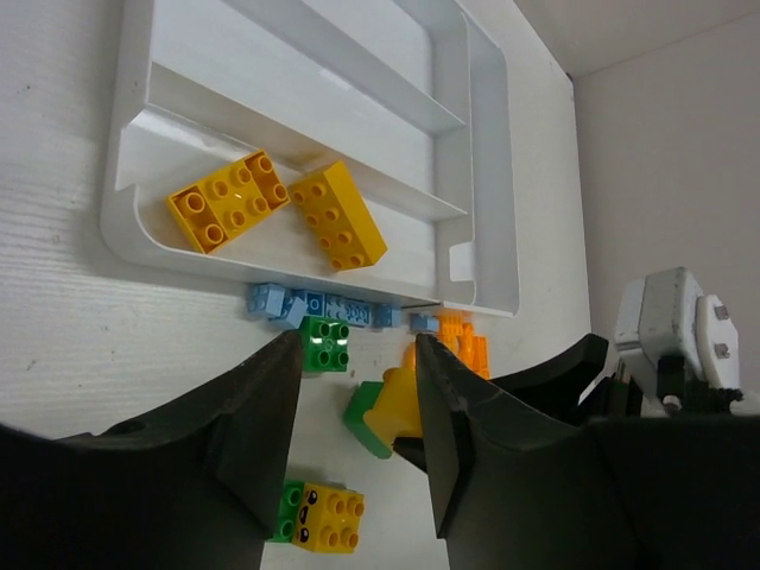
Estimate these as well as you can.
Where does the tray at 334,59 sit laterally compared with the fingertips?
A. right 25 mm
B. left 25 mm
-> B. left 25 mm
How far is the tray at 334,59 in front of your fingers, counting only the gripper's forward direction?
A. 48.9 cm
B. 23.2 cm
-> B. 23.2 cm
